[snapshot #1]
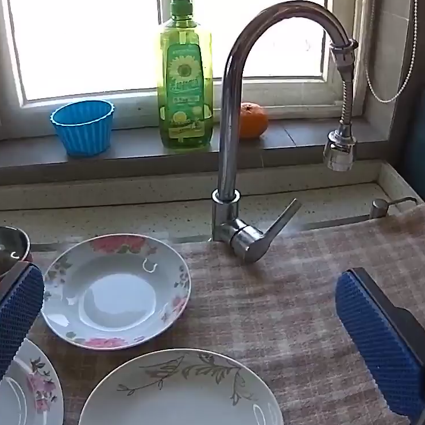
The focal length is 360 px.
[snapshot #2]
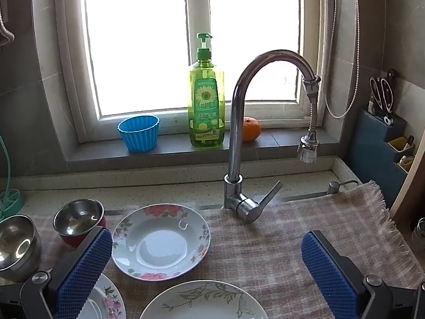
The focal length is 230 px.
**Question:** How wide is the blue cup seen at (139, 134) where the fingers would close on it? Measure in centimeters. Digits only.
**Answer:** 9.9

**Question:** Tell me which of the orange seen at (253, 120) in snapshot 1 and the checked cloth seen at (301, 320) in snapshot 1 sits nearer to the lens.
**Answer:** checked cloth

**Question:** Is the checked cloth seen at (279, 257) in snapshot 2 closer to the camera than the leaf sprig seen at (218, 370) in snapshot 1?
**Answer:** Nope

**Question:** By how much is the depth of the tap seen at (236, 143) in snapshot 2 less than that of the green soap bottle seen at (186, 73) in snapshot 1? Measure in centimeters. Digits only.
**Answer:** 13.1

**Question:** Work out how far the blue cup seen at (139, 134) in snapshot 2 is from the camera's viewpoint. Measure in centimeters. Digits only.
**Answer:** 54.8

